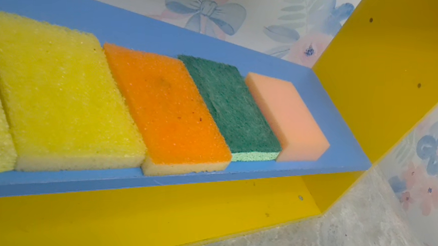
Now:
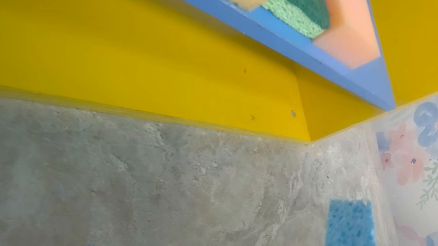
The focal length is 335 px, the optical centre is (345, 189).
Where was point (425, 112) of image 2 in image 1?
[425, 145]
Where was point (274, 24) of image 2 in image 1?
[243, 166]
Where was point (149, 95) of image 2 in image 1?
[191, 230]
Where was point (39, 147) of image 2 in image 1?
out of view
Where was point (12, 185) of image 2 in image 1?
out of view
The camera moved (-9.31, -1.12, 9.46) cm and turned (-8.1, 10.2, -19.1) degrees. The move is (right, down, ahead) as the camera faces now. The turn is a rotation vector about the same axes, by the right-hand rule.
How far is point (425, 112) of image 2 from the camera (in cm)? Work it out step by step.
Match in image 1: (425, 145)
Lens distortion: small, but non-square pixels can throw off triangulation
Depth by eye: about 82.0 cm
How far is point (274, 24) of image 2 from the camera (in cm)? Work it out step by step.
Match in image 1: (243, 166)
Lens distortion: small, but non-square pixels can throw off triangulation
Depth by eye: about 20.7 cm
